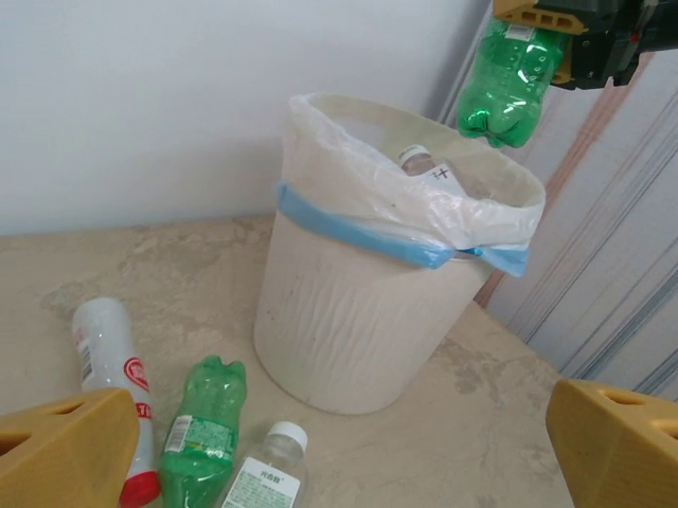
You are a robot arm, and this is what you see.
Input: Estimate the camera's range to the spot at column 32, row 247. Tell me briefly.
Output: I'd estimate 54.5 cm.
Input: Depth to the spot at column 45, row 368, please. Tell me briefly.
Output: About 41.4 cm.
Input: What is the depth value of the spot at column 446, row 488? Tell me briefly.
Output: The camera is 44.3 cm from the spot at column 446, row 488.
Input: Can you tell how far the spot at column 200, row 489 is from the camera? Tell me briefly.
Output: Depth: 33.3 cm.
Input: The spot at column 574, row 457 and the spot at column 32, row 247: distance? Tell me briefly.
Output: Straight line: 64.9 cm.
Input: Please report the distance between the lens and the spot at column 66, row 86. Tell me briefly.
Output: I'd estimate 51.2 cm.
